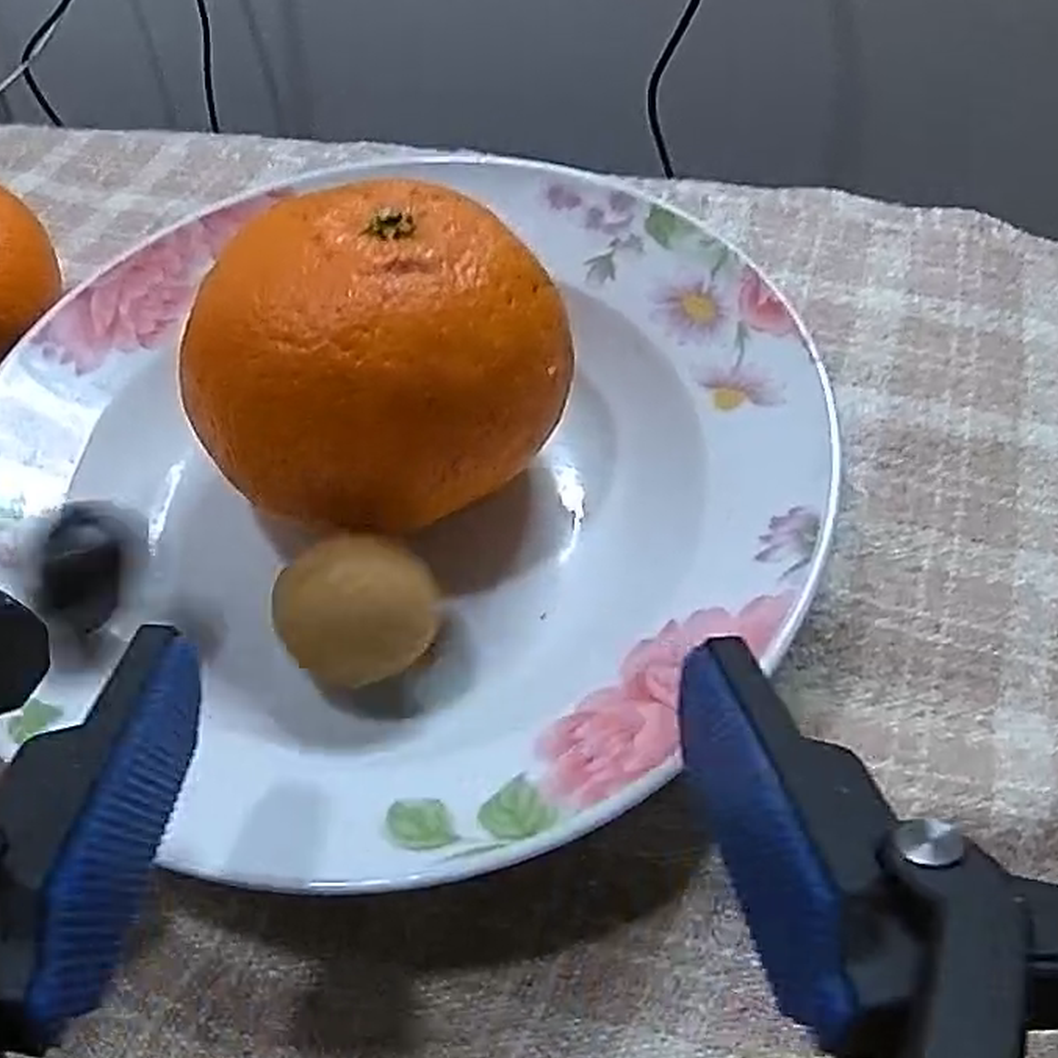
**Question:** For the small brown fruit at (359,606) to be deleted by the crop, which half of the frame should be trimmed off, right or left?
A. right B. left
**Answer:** B. left

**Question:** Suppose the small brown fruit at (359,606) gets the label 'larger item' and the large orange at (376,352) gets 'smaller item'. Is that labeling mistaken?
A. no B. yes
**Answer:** B. yes

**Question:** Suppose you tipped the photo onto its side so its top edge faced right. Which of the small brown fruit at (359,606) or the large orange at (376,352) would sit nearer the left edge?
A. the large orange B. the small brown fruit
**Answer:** B. the small brown fruit

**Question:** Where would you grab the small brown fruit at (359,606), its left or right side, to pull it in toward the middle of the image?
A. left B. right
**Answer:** B. right

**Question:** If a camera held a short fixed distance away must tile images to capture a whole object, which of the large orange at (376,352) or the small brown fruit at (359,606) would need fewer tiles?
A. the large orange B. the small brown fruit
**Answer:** B. the small brown fruit

